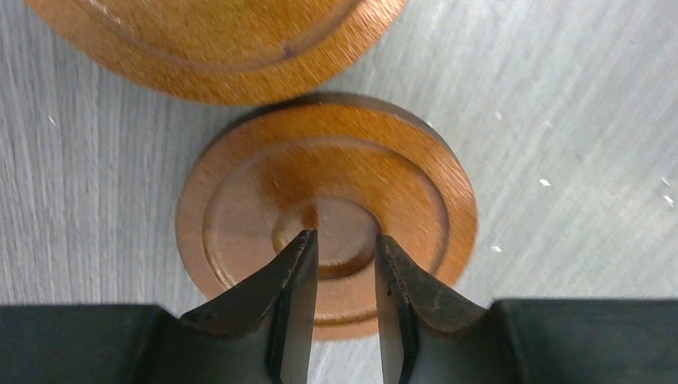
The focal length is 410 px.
nearer the camera? pixel (x=30, y=185) or pixel (x=587, y=241)
=> Looks like pixel (x=30, y=185).
Find the depth of pixel (x=647, y=117). Measure in inches. Roughly is fine.
=> Close to 6 in.
Which is closer to the camera if you compare pixel (x=468, y=350) and pixel (x=339, y=203)?
=> Closer: pixel (x=468, y=350)
dist pixel (x=92, y=174) to pixel (x=673, y=208), in inches? Roughly is fine.
=> Roughly 9 in.
Pixel (x=468, y=350) to pixel (x=647, y=117), how far, in inches? Roughly is fine.
=> About 6 in.
